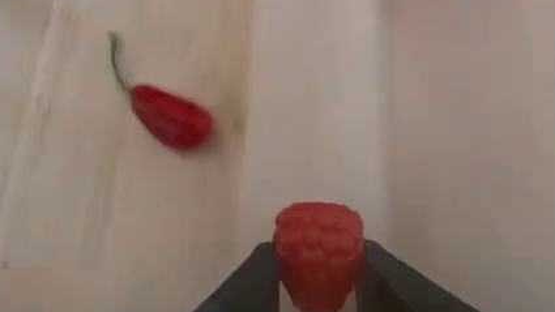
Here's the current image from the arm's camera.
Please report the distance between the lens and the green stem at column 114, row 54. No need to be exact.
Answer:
17 centimeters
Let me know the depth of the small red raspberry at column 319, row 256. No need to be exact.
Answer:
9 centimeters
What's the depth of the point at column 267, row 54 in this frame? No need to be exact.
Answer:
15 centimeters
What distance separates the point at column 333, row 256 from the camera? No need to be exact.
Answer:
9 centimeters
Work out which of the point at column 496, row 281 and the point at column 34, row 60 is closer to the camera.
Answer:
The point at column 496, row 281
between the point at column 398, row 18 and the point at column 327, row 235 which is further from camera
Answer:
The point at column 398, row 18
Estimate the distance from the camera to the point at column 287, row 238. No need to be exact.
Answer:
9 centimeters
